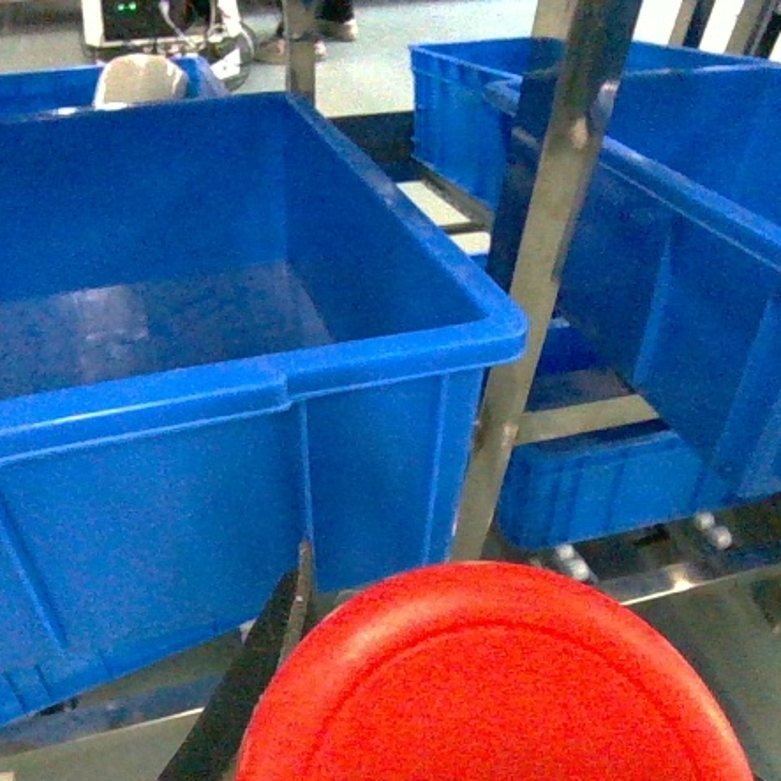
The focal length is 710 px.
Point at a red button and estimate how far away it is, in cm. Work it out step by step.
Location: (505, 723)
Endpoints: (258, 703), (716, 703)
Span in the image = 716 - 258 = 458 px
True span: about 4.0 cm
Depth = focal length * true span / span in the image = 710 * 4.0 / 458 = 6.2 cm
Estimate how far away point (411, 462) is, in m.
0.349
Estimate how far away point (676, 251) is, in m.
0.477
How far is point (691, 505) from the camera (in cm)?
101.2
